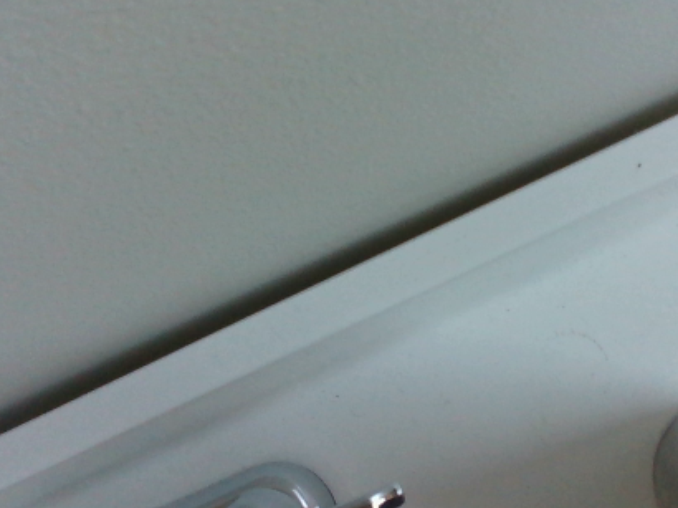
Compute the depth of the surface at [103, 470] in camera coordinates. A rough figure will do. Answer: 14 in.
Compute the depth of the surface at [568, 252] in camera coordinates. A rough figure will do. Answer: 13 in.
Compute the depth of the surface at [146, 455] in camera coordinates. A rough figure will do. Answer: 14 in.
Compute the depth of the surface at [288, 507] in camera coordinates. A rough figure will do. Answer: 14 in.
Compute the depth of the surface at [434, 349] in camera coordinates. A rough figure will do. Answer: 14 in.
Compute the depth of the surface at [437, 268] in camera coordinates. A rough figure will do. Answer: 12 in.
